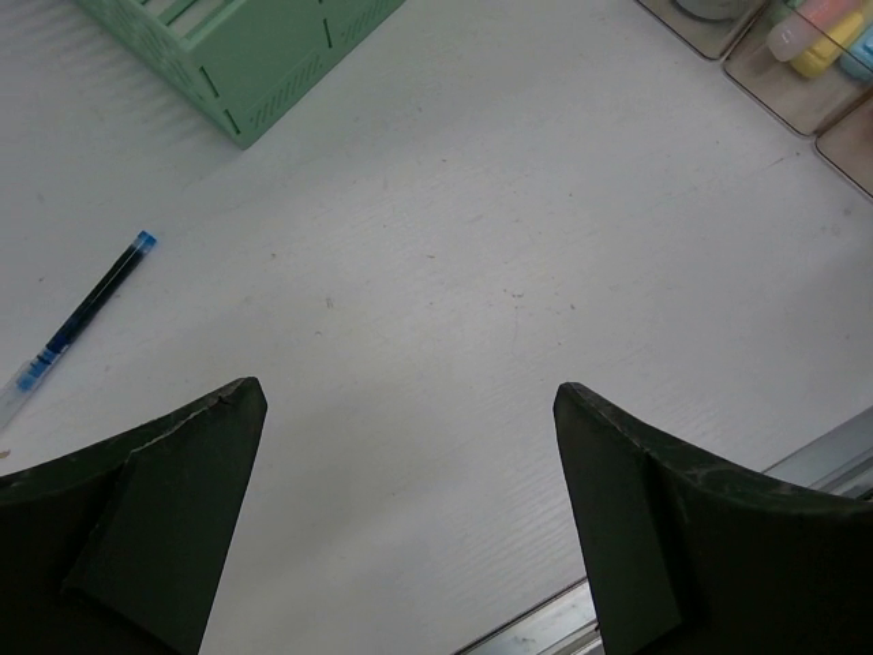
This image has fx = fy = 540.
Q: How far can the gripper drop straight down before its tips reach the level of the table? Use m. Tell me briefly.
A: The tips are 0.158 meters up.
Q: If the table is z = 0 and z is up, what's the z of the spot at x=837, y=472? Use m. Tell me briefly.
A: Its height is 0.000 meters.
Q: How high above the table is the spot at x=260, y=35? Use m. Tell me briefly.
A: Its height is 0.063 meters.
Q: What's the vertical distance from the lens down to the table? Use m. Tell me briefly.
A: The camera is at 0.308 meters.
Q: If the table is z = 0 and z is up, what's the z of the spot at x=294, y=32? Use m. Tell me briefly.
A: It's 0.048 meters up.
